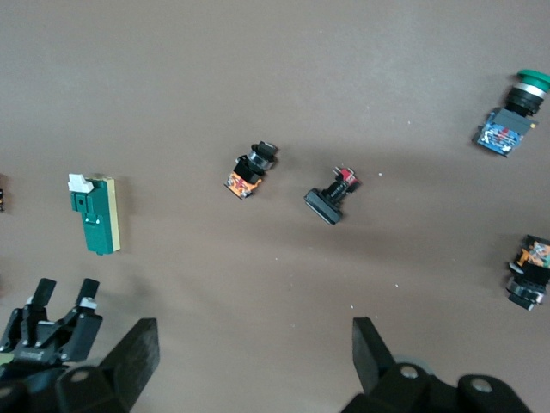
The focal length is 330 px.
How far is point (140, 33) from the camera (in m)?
0.455
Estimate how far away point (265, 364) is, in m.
0.525
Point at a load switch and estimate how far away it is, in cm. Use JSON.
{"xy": [97, 215], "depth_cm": 51.1}
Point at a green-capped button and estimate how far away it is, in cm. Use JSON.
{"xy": [510, 117], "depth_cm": 32.7}
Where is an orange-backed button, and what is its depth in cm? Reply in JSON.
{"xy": [249, 168], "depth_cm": 42.4}
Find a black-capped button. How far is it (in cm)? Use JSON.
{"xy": [329, 199], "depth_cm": 40.6}
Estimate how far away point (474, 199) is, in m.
0.376
